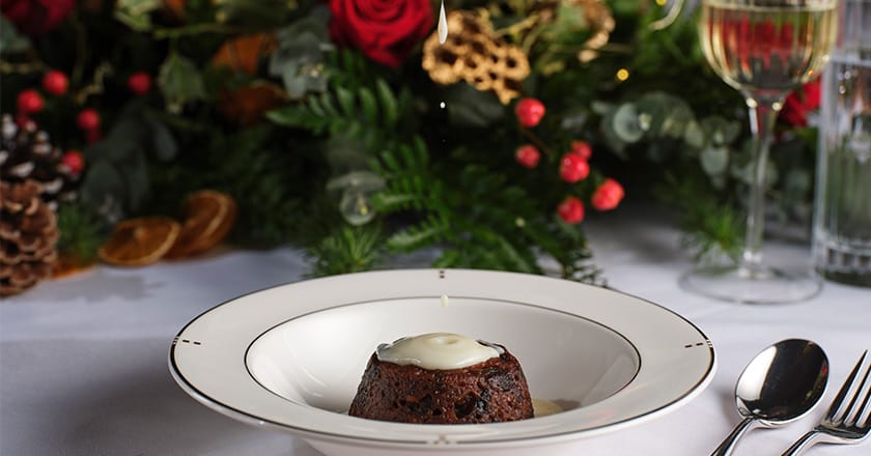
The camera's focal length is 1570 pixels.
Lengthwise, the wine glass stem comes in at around 10.0 centimeters.
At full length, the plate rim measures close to 21.3 centimeters.
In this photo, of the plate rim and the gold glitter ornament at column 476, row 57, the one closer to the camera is the plate rim.
